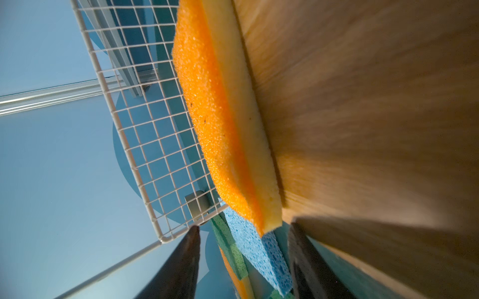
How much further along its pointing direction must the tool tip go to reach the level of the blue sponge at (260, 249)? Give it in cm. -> 2.7 cm.
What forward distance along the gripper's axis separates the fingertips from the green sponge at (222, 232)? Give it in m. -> 0.150 m.
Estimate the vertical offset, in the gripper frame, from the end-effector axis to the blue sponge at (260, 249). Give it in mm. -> Down: 52 mm.
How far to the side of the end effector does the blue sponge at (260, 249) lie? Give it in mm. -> Right: 17 mm.
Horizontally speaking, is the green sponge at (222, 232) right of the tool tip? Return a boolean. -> False
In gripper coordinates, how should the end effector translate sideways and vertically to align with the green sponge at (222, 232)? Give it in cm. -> Left: 3.4 cm / down: 19.5 cm.
